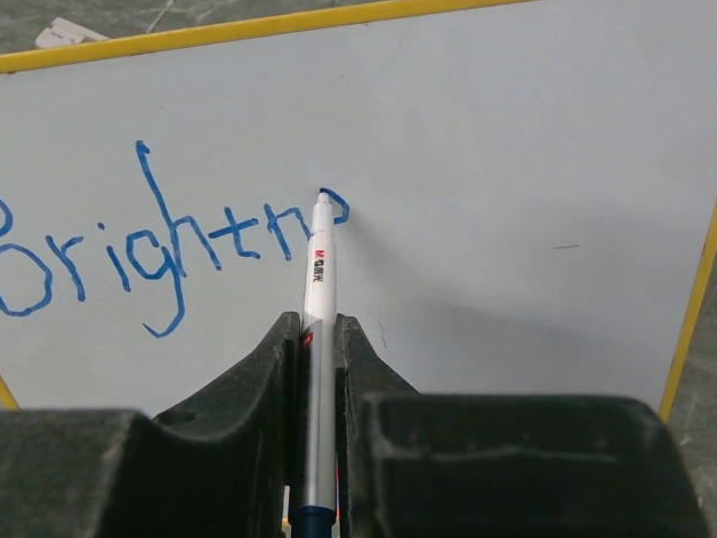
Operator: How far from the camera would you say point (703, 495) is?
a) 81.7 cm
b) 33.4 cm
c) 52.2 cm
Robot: b
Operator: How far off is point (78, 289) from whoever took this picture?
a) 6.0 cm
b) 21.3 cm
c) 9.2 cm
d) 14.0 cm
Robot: b
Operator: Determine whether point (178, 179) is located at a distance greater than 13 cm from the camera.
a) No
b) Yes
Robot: b
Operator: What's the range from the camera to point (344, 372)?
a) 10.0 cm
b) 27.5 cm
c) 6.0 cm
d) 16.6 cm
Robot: a
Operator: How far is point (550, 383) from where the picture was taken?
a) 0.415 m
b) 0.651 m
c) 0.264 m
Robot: c
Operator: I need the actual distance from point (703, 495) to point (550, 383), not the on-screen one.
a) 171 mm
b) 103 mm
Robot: a
